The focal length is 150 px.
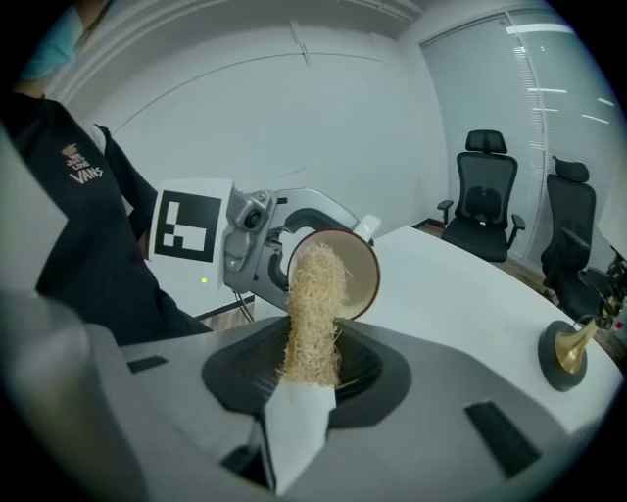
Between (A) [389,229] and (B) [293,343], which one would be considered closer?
(B) [293,343]

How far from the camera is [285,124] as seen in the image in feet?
3.266

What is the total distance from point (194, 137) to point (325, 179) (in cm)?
119.1

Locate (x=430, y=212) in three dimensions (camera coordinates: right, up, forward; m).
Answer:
(1.641, 0.478, 1.719)

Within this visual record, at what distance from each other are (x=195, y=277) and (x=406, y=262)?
0.450m

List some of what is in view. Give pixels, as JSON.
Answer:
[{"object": "straw-coloured fibre scrubber", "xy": [312, 315]}]

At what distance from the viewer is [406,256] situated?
1.293 ft

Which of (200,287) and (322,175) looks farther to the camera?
(322,175)

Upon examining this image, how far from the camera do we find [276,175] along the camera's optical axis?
1147mm

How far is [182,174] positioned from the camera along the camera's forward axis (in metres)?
0.933

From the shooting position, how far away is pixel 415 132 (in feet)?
4.091

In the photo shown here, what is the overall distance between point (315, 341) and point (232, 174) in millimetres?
1341

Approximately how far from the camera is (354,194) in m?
1.381

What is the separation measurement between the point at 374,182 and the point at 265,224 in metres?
1.557

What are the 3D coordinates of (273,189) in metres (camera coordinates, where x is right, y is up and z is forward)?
(-0.329, 0.482, 1.188)

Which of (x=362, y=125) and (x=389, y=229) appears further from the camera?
(x=389, y=229)

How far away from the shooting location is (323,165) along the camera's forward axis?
47.40 inches

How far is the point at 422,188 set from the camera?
5.106 ft
